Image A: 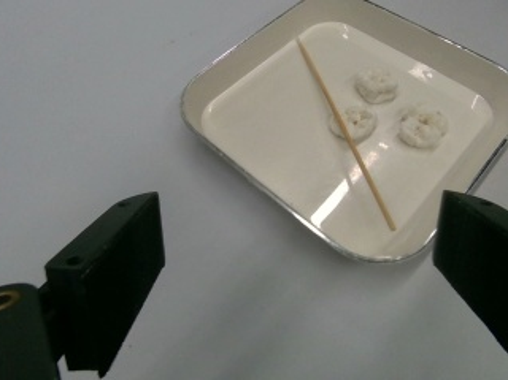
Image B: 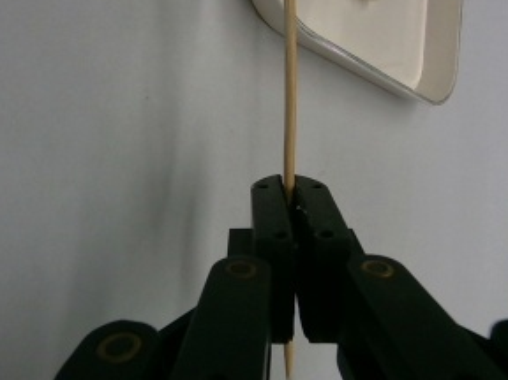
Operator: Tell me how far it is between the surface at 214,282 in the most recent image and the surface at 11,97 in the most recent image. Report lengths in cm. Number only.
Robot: 6.8
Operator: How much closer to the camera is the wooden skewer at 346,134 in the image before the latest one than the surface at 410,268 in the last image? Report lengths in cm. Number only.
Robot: 3.4
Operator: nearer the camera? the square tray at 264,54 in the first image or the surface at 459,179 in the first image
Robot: surface at 459,179 in the first image
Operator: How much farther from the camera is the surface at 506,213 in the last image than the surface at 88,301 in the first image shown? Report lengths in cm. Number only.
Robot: 27.5
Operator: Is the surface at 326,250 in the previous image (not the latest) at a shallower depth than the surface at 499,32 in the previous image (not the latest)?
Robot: yes
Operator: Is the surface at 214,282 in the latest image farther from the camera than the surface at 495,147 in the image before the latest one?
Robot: no
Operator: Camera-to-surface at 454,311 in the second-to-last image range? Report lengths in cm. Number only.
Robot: 14.9
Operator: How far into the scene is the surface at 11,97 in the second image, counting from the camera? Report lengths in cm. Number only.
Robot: 9.0
